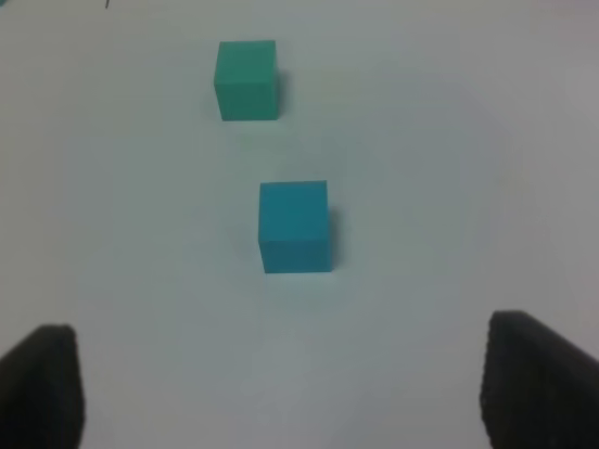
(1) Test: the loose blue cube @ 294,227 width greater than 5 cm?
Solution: nope
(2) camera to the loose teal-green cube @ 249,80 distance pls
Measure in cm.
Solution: Looks like 42.3 cm.
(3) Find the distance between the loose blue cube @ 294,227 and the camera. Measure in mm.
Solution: That's 350 mm.
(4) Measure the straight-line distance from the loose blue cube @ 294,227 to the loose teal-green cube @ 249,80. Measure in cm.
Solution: Roughly 11.9 cm.
